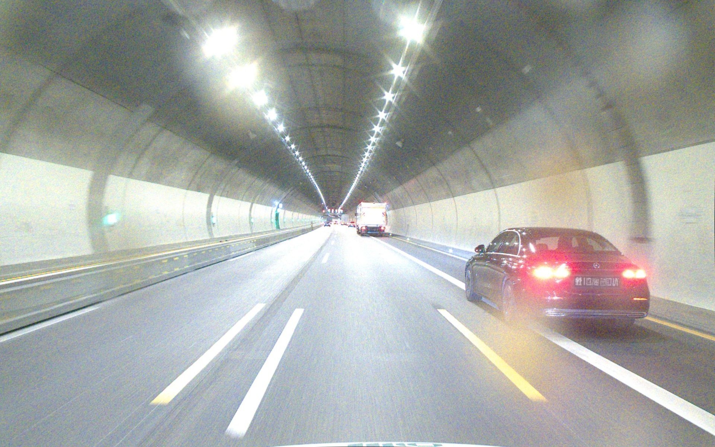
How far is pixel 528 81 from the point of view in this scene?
56.1 ft

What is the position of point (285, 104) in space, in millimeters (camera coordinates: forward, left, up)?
(34798, 4508, 6389)

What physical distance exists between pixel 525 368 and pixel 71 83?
1626 centimetres

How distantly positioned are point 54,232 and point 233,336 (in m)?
15.0

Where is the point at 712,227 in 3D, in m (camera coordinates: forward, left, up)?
(11.54, -6.70, -0.15)

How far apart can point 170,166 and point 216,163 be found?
27.2ft

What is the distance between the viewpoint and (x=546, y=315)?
771 centimetres

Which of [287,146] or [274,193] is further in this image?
[274,193]

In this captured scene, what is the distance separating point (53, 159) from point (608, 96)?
16.8 meters

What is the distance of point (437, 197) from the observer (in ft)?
141

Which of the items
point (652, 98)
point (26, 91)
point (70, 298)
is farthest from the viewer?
point (26, 91)

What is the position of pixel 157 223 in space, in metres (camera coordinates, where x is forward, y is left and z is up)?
(31.56, 10.79, -0.17)

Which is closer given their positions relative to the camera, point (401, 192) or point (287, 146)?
point (287, 146)

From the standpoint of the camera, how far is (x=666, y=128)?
1244 centimetres

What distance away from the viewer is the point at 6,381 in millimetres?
5703

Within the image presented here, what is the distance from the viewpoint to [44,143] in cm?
1867

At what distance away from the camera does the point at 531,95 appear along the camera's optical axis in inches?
694

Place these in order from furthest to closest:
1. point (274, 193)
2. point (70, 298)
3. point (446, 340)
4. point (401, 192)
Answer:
point (274, 193), point (401, 192), point (70, 298), point (446, 340)

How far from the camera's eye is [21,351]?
700 cm

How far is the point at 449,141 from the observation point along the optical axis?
29.7 metres

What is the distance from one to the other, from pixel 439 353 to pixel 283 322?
9.31 feet

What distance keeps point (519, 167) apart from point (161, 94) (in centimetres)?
1415

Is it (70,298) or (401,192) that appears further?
(401,192)
